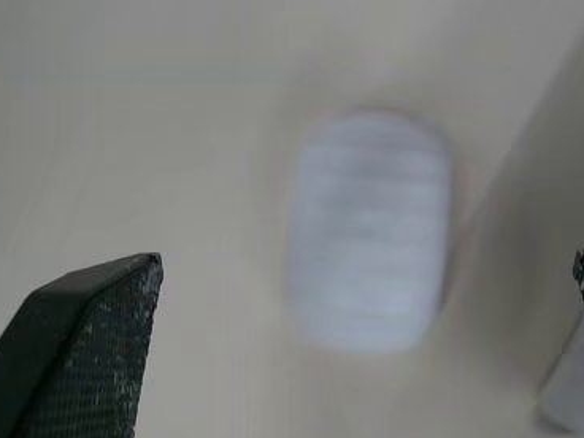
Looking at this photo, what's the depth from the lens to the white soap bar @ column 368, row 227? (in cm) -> Roughly 15.2 cm
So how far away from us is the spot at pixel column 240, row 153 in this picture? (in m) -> Roughly 0.166 m
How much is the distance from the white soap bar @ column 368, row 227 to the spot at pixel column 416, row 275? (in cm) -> Roughly 1.6 cm
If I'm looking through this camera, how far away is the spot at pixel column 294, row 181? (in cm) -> Roughly 15.9 cm
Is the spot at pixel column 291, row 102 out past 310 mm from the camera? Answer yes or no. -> No
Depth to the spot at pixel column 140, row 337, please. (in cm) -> Roughly 9.3 cm
